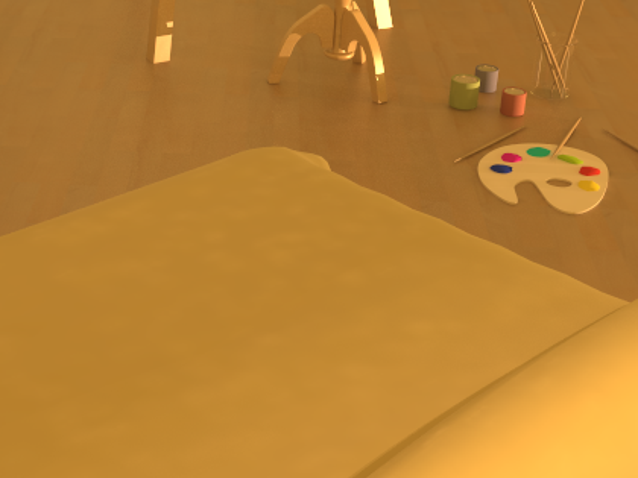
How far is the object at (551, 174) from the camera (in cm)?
309.7
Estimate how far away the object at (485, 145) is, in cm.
325.8
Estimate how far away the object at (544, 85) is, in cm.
353.4
